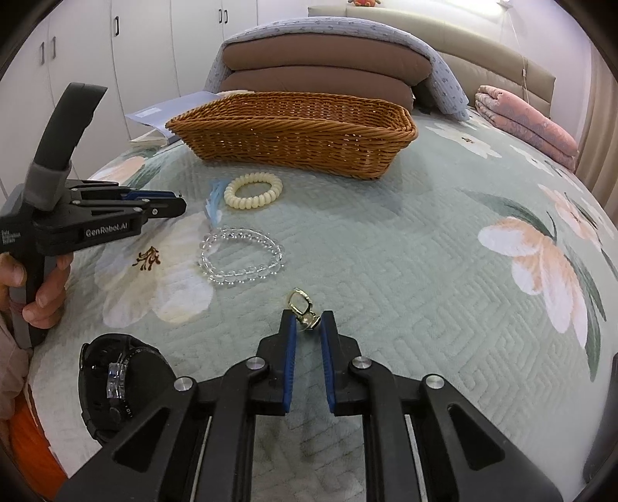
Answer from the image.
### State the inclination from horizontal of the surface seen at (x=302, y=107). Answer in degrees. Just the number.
68

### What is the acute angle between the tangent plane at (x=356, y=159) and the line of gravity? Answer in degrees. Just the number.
20

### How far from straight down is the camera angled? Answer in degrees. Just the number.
44

